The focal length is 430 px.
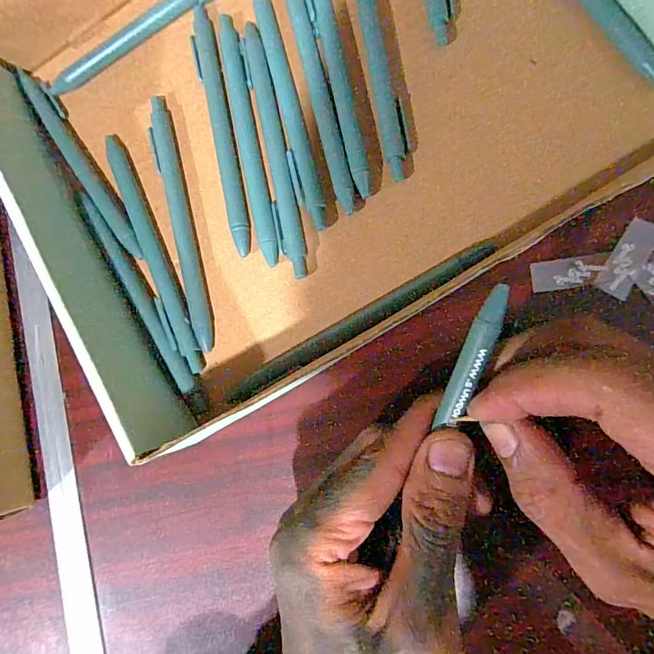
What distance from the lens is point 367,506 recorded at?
6.25 inches

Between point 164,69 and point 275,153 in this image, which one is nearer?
point 275,153

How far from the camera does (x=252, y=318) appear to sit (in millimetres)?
230

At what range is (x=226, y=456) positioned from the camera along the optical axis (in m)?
0.233

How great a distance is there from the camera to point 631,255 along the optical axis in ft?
0.676

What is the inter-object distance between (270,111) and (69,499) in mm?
239

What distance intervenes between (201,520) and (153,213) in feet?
0.559

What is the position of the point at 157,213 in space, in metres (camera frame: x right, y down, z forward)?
(-0.095, -0.064, 0.243)

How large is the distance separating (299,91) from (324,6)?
1.90 inches

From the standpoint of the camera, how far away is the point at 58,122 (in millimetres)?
256

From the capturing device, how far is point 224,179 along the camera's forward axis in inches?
9.22

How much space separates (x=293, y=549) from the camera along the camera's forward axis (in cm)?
15.5

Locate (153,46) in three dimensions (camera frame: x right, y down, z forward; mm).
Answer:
(-102, -165, 254)

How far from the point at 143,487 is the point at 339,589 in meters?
0.136

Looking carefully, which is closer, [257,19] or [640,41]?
[640,41]

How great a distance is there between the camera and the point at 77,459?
240 millimetres

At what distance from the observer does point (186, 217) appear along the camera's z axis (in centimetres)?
24.2

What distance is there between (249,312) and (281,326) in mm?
19

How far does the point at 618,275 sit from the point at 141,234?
24.5 centimetres

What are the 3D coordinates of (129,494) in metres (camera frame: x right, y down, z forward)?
(-0.108, 0.091, 0.237)

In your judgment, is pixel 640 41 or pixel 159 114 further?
pixel 159 114
